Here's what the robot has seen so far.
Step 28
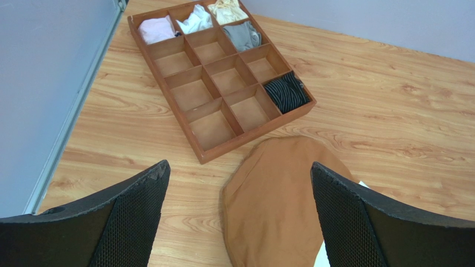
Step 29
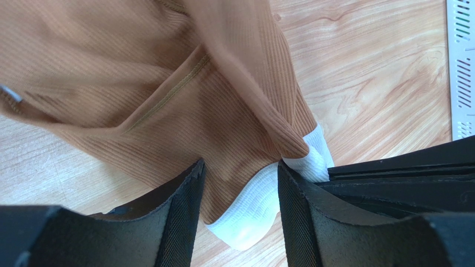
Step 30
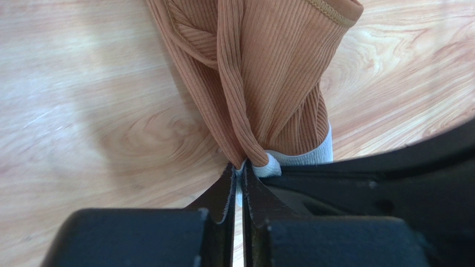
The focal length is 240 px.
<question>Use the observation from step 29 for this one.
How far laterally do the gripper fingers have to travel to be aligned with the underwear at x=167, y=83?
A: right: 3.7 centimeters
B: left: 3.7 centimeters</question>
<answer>B: left: 3.7 centimeters</answer>
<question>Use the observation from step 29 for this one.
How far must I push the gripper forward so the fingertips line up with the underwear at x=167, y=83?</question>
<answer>1.7 centimeters</answer>
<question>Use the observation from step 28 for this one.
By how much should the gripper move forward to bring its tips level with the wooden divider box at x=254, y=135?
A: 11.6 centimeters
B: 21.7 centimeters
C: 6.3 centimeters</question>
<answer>B: 21.7 centimeters</answer>
